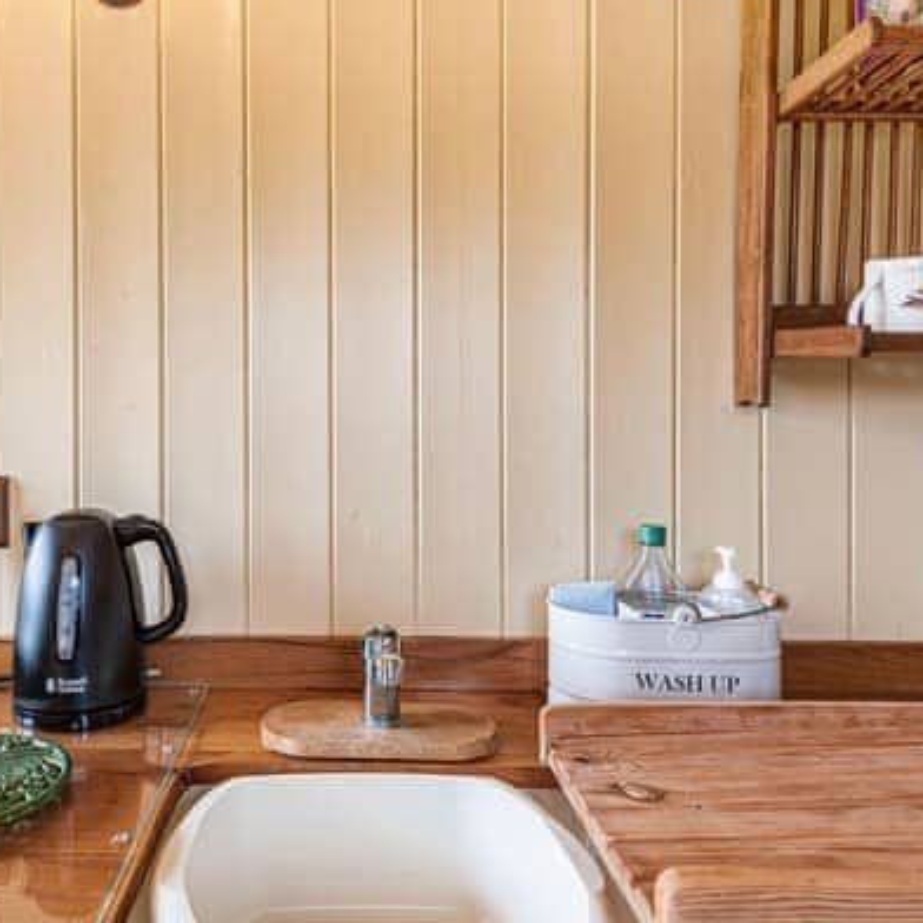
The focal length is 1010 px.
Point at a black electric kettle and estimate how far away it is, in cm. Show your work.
Position in the image: (85, 620)
Edges: (60, 728), (111, 514)
Size in the image = √((111 - 60)² + (728 - 514)²) = 220 px
Real size ≈ 21.6 cm
Distance from the camera = focal length × real size / size in the image = 1010 × 21.6 / 220 = 99.2 cm
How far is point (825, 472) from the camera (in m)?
1.120
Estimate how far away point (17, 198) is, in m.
1.130
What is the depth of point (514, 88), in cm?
112.3
